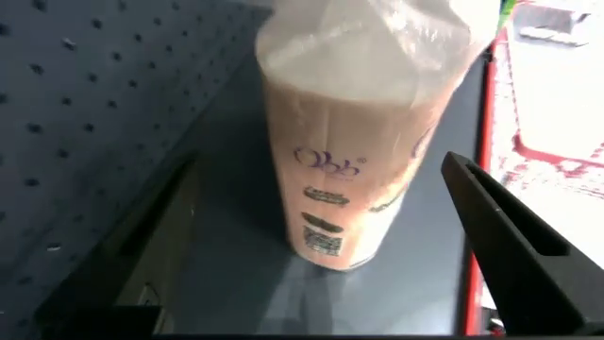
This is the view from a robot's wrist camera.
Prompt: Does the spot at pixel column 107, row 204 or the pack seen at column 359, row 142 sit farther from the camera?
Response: the spot at pixel column 107, row 204

